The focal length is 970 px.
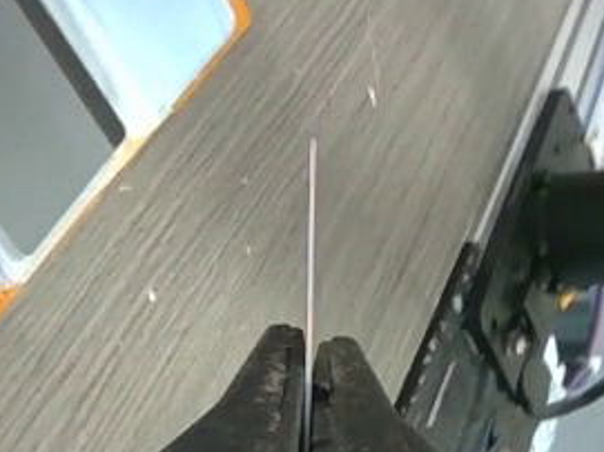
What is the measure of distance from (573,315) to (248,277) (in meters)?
0.283

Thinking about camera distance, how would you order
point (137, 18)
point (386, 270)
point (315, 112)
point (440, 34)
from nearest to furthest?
point (137, 18) → point (315, 112) → point (386, 270) → point (440, 34)

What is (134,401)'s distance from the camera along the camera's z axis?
280 mm

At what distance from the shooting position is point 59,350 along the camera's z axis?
259 millimetres

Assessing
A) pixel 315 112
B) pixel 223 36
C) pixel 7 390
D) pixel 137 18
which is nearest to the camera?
pixel 7 390

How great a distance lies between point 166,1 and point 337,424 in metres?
0.216

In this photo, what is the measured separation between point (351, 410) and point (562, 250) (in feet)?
1.363

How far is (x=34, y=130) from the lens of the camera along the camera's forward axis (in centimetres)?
24.4

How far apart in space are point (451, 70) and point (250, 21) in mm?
157

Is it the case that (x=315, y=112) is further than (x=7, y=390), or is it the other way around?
(x=315, y=112)

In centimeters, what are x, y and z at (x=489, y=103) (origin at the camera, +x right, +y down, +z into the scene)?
(9.9, -6.5, 50.8)

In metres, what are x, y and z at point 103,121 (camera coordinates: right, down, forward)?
(-0.054, -0.029, 0.265)

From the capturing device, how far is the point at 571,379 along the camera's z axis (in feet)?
1.799

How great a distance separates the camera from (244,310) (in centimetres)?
32.5

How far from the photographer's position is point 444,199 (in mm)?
452

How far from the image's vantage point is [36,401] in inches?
9.90

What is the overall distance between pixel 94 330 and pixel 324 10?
0.574 feet

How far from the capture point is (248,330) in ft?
1.067

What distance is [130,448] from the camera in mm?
276

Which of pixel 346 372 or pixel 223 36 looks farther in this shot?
pixel 223 36

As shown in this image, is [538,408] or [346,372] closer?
[346,372]

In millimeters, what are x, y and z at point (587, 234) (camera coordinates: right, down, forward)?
(145, 5, 488)

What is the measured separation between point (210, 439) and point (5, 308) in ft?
0.540
